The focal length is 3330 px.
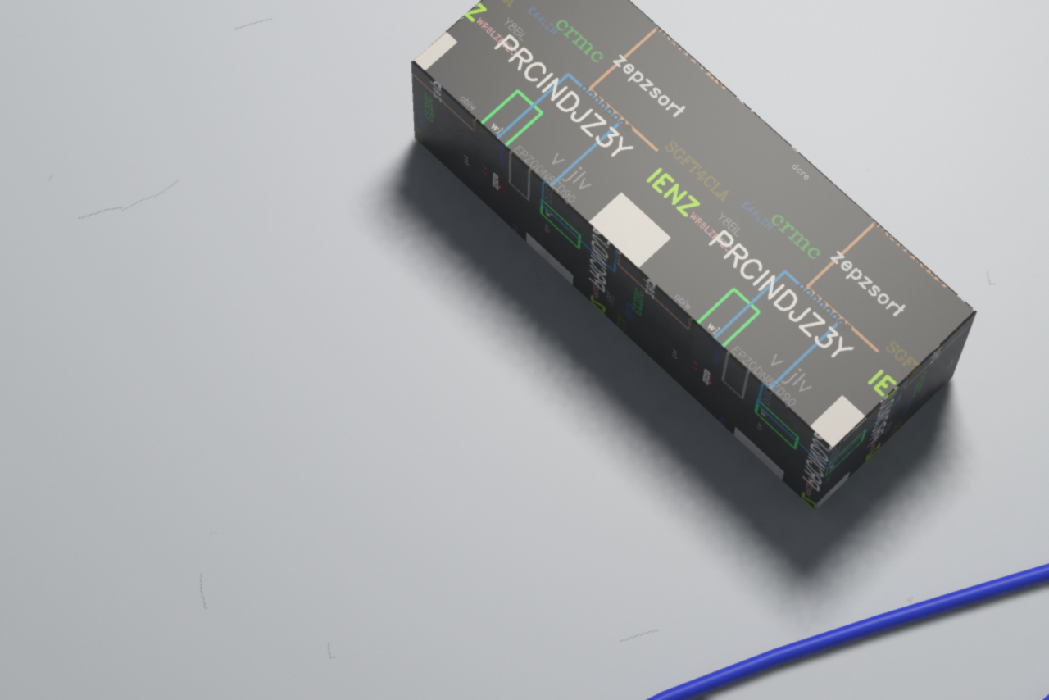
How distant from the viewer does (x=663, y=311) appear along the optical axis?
1157 mm

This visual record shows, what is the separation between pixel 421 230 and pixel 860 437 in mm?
186

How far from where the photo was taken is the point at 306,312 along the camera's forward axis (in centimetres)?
121.0

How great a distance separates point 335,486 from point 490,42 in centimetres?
16.7

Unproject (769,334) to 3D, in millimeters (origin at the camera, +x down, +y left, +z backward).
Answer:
(-5, -84, -1139)

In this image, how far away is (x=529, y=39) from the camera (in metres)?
1.18

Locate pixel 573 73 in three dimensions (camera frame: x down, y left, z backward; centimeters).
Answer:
(-9.7, -1.7, -117.4)

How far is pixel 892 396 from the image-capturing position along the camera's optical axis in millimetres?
1136

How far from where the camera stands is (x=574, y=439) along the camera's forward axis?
46.98 inches

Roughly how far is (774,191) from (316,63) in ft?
0.64

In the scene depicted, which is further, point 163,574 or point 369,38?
point 369,38

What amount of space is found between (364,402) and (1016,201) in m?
0.25

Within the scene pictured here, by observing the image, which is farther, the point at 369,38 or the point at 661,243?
the point at 369,38

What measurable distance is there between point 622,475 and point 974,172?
178mm

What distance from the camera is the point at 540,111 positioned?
1168mm

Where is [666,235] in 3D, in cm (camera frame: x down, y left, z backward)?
(-4.0, -4.9, -115.2)

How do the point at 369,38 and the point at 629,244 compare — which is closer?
the point at 629,244

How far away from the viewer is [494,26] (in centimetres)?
118.0

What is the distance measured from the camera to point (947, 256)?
1.22 metres

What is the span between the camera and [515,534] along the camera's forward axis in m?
1.18

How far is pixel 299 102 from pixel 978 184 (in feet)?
0.83
